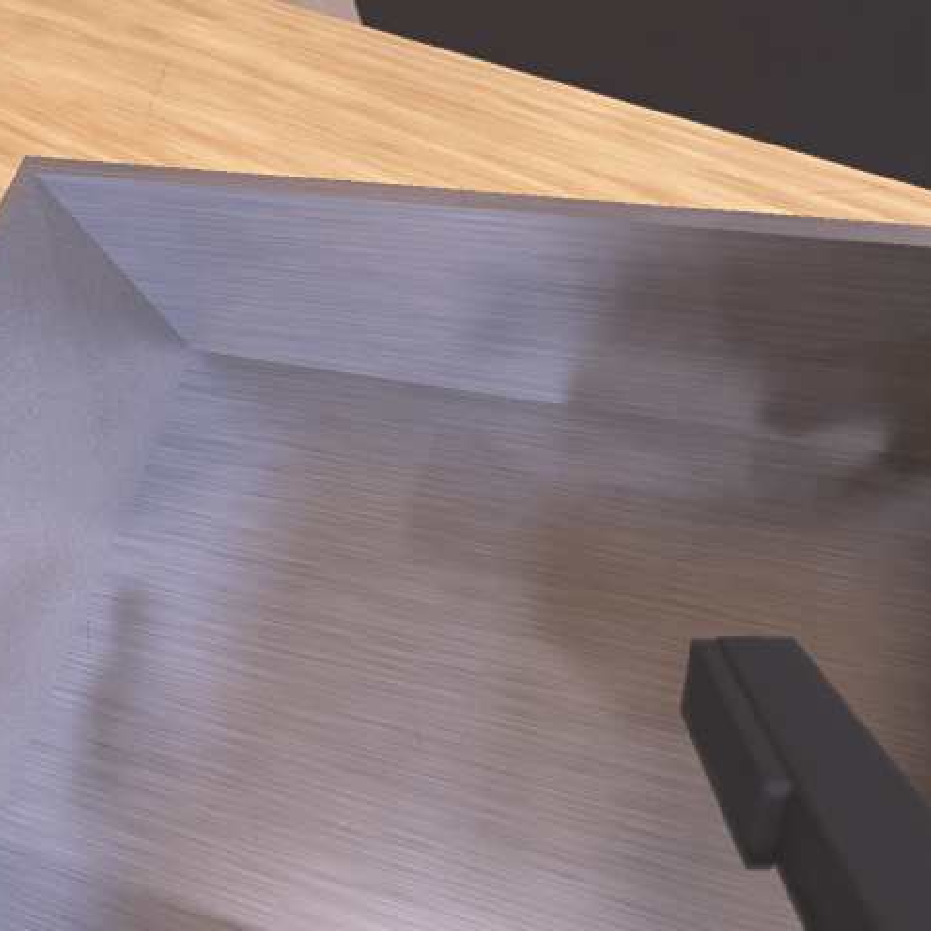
Question: What's the approach distance from the fingertips to the bin at (445, 549)?
Answer: That'd be 0.130 m.

Question: What's the approach distance from the fingertips to point (286, 914)?
Answer: That'd be 0.071 m.

Question: What's the approach distance from the fingertips to point (235, 460)?
Answer: That'd be 0.163 m.

Question: What's the approach distance from the fingertips to point (8, 544)?
Answer: That'd be 0.116 m.

Question: To line the hand up with point (286, 914), how far left or right, and how far up or down?
Answer: Correction is 0.026 m left and 0.126 m down.

Question: What direction, left or right, puts the gripper in line with point (235, 460)?
Answer: I'm going with left.

Question: Sideways distance, fingertips to the bin at (445, 549)?
Answer: Just about 0.013 m right.

